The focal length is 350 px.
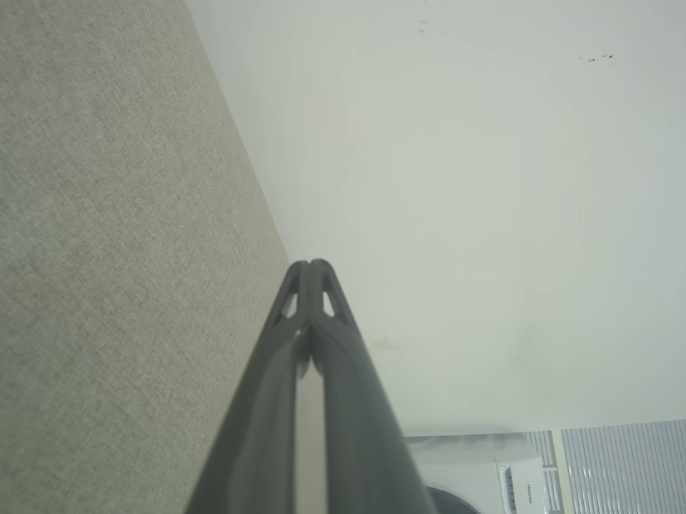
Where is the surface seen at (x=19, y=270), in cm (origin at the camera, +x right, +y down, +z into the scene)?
(-12.6, 0.5, 12.7)

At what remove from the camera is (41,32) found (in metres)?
0.14

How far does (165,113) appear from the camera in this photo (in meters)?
0.22

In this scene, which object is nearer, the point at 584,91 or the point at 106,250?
the point at 106,250

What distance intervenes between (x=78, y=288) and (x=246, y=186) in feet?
0.66

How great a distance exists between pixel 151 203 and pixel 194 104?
107 millimetres

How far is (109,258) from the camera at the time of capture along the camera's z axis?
169 millimetres

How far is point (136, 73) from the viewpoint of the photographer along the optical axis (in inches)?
7.89

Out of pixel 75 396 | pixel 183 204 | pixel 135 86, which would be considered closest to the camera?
pixel 75 396

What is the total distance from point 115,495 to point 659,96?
0.70m

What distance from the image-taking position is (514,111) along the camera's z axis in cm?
48.3

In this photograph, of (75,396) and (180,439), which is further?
(180,439)

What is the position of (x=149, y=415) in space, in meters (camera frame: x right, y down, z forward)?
(-0.105, 0.087, 0.186)

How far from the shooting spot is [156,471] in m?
0.19

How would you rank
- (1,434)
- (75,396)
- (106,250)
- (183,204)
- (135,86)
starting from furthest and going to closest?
1. (183,204)
2. (135,86)
3. (106,250)
4. (75,396)
5. (1,434)

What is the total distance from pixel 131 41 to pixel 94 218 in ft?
0.39

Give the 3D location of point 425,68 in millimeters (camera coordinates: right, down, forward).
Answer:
(109, -249, 454)

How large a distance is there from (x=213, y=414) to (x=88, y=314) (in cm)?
12.0

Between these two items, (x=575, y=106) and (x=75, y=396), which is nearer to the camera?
(x=75, y=396)

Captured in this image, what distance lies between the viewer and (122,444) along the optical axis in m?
0.17

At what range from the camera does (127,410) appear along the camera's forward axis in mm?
172

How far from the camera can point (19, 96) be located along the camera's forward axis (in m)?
0.13

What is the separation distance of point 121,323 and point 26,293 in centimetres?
4.9
